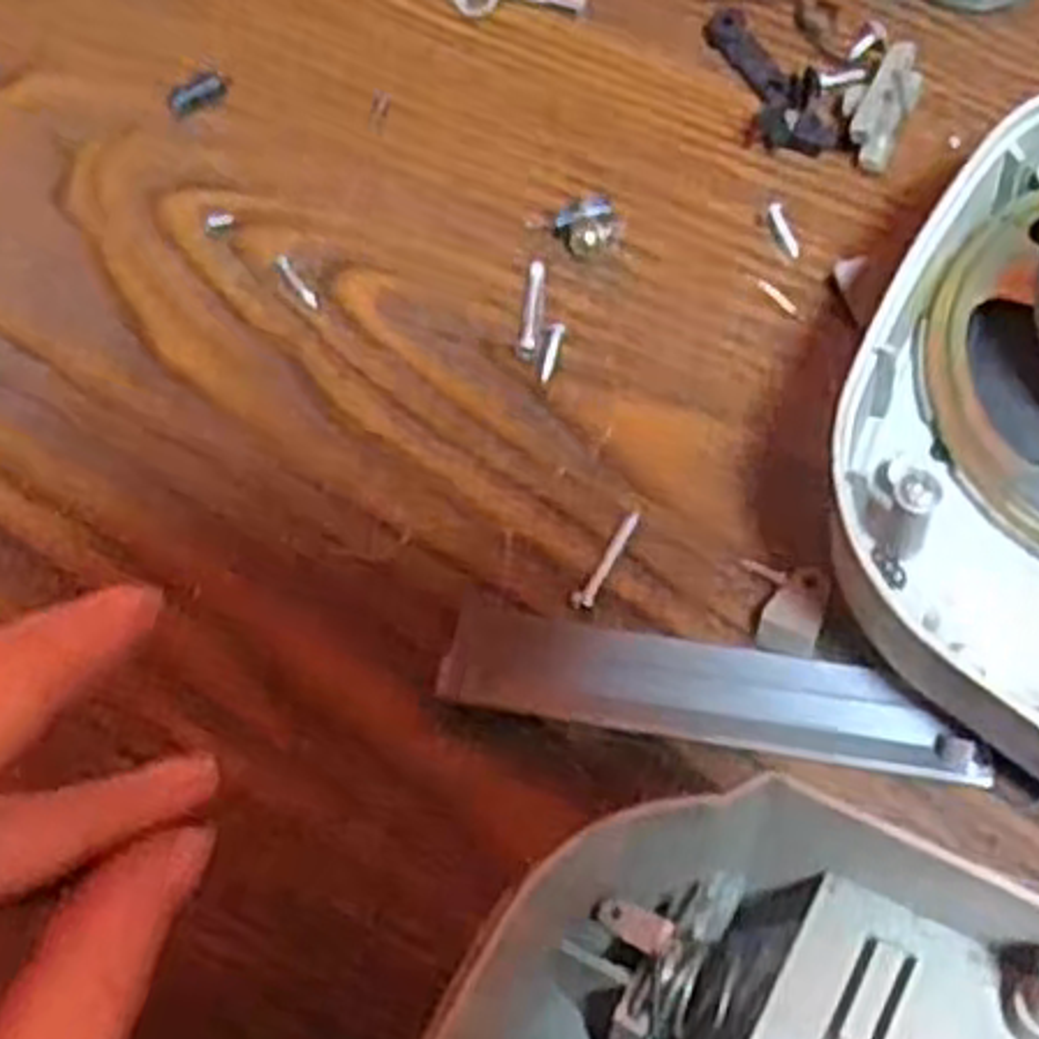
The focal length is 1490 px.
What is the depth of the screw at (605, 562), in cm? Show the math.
Edge pixels: (641, 513), (575, 609)
Actual span ≈ 2.0 cm
Apparent span = √((641 - 575)² + (609 - 513)²) = 116 px
Depth = focal length × actual span / apparent span = 1490 × 2.0 / 116 = 25.7 cm
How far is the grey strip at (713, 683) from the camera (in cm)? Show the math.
Edge pixels: (445, 656), (977, 748)
Actual span ≈ 8.8 cm
Apparent span = √((977 - 445)² + (748 - 656)²) = 540 px
Depth = focal length × actual span / apparent span = 1490 × 8.8 / 540 = 24.3 cm
